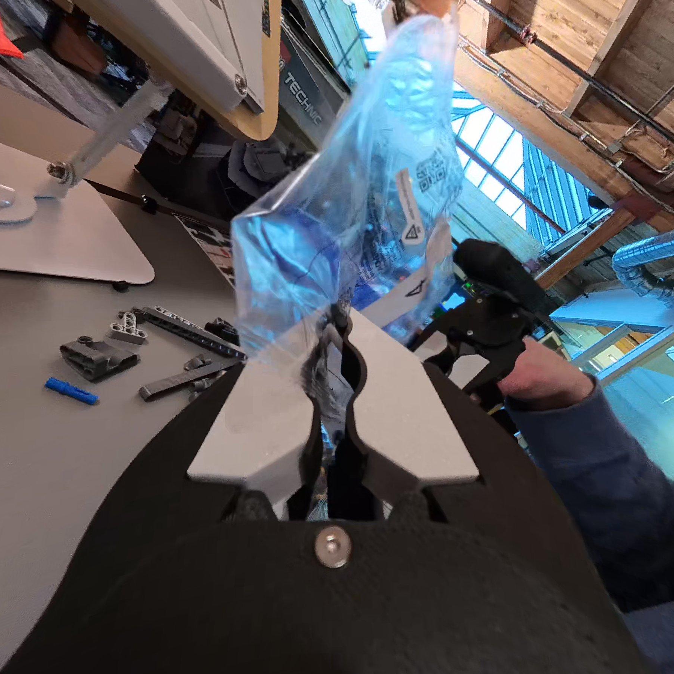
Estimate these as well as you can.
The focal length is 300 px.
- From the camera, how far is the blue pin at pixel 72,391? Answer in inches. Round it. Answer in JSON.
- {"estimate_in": 6}
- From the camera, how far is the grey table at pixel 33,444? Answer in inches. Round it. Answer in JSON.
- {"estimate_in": 5}
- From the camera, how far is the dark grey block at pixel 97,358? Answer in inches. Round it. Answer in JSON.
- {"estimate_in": 7}
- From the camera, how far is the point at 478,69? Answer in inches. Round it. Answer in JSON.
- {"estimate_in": 145}
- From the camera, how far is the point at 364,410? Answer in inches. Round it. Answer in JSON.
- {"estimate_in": 3}
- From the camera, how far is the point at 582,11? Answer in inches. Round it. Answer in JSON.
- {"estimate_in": 107}
